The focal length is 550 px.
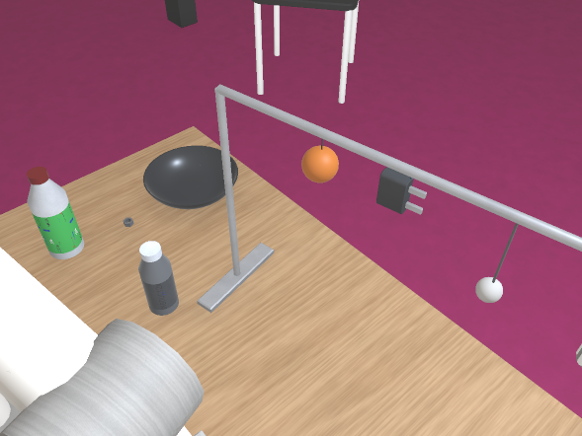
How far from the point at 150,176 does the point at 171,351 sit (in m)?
0.85

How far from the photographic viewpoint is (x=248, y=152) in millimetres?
2241

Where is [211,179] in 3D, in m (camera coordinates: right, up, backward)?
(-0.158, 0.078, -1.095)

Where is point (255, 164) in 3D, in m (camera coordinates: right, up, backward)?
(-0.142, 0.214, -2.186)

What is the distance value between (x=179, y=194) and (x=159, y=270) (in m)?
0.29

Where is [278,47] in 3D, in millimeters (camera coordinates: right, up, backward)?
(-66, 867, -2794)

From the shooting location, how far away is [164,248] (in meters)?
0.97

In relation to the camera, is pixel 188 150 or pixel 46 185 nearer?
pixel 46 185

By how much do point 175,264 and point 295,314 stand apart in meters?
0.23

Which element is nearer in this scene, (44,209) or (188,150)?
(44,209)

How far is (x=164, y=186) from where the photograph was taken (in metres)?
1.07

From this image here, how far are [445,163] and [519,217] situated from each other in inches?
69.07

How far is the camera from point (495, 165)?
219.0 cm

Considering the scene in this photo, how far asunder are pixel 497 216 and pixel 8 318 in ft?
6.36

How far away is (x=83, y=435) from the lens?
0.725ft

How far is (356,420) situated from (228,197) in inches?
13.88

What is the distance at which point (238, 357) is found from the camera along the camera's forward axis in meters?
0.81

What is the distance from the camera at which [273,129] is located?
2356 millimetres

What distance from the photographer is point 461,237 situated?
1.90 metres

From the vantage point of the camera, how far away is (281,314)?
0.87 meters
